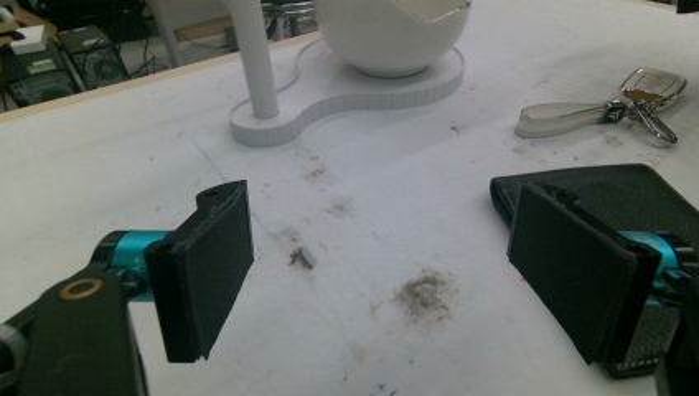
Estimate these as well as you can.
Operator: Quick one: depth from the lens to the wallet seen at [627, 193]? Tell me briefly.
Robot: I'd say 205 mm.
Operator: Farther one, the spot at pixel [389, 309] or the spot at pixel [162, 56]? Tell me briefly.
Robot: The more distant is the spot at pixel [162, 56].
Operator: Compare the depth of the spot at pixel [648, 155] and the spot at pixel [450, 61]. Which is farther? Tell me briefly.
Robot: The more distant is the spot at pixel [450, 61].
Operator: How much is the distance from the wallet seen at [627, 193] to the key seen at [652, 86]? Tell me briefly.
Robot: That's roughly 166 mm.
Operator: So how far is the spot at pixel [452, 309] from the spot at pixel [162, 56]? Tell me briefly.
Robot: About 2178 mm.
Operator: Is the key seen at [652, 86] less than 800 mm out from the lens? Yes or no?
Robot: yes
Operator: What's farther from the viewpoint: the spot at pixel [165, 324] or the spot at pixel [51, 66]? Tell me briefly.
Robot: The spot at pixel [51, 66] is the farther one.
